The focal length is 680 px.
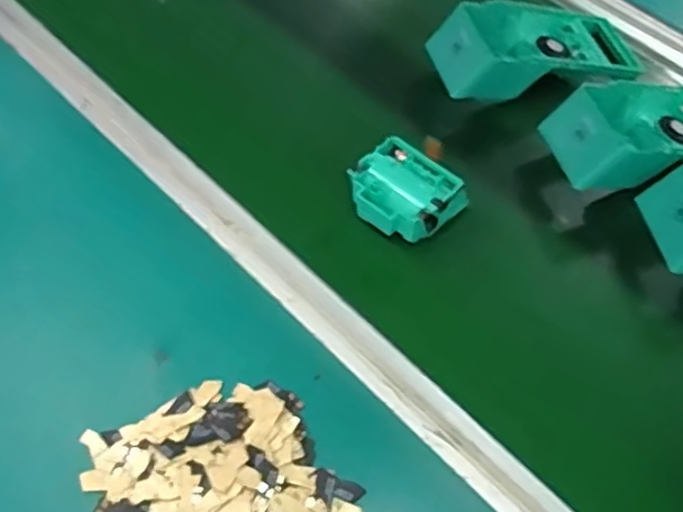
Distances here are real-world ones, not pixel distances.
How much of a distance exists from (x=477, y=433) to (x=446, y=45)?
347mm

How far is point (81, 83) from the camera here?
0.655 metres

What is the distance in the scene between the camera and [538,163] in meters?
0.601

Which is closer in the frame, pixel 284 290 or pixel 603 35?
pixel 284 290

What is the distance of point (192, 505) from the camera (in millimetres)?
408

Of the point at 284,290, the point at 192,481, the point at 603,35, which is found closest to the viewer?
the point at 192,481

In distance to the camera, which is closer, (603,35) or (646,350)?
(646,350)

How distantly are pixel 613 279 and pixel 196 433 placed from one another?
35.0cm

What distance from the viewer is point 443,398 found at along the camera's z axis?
1.560ft

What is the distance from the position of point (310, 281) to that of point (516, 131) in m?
0.238

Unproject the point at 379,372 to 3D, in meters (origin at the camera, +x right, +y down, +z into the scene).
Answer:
(0.027, 0.088, 0.484)

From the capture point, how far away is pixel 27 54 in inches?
26.57

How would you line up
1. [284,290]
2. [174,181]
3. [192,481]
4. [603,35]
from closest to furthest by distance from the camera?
[192,481] → [284,290] → [174,181] → [603,35]

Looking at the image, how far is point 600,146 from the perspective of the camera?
0.555 meters

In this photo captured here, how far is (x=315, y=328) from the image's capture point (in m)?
0.500

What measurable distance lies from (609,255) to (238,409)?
322 millimetres

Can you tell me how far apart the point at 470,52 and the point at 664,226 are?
22.1 cm

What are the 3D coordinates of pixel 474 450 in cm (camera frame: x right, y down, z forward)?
(9.1, 13.6, 44.7)

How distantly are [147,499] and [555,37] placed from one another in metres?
0.544

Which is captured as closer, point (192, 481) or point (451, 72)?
point (192, 481)

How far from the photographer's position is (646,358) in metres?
0.532

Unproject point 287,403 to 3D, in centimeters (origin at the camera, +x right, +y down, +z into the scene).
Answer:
(-3.8, 10.5, 45.8)

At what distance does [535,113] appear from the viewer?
631 mm
